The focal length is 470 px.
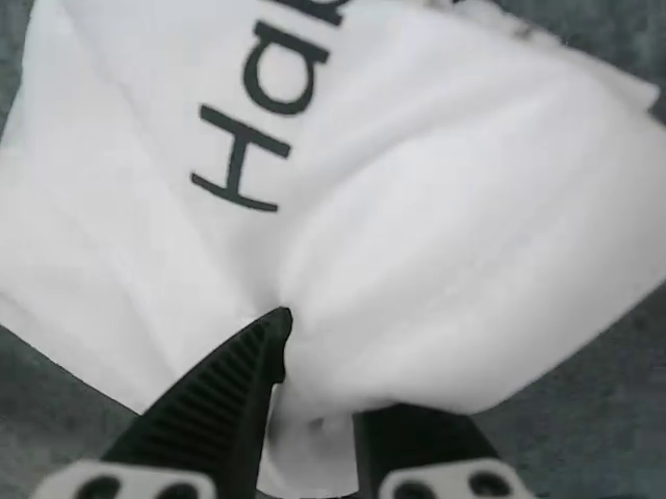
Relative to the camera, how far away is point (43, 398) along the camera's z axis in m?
0.221

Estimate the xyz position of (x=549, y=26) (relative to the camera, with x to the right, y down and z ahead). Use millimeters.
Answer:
(60, -65, 136)

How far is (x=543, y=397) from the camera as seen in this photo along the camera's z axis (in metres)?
0.200

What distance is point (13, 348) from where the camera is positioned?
0.682 feet

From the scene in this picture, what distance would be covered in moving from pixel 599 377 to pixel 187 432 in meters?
0.173

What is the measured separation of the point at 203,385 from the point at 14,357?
0.542ft

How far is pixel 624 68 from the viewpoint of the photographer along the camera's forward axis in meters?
0.140

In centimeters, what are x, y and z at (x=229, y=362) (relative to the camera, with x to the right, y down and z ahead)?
(-2.5, 2.5, 10.5)

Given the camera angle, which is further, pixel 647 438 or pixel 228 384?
pixel 647 438

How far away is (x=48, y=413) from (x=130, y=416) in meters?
0.041

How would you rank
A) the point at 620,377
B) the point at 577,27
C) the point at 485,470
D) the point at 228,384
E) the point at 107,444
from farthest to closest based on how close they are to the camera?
the point at 107,444
the point at 620,377
the point at 577,27
the point at 228,384
the point at 485,470

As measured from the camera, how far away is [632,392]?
7.72 inches

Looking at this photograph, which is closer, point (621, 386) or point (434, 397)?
point (434, 397)

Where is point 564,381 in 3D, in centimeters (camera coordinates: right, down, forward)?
(9.2, 5.4, 19.6)

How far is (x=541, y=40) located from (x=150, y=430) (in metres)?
0.141

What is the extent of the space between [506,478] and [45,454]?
25.2 centimetres

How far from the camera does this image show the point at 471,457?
8.1cm

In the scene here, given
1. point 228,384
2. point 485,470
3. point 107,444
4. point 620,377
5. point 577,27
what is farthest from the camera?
point 107,444

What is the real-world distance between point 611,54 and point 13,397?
0.280 m

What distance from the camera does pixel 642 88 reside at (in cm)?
14.1

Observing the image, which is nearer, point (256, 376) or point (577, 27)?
point (256, 376)

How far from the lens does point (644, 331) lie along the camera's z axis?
182mm

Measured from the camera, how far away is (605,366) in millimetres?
191
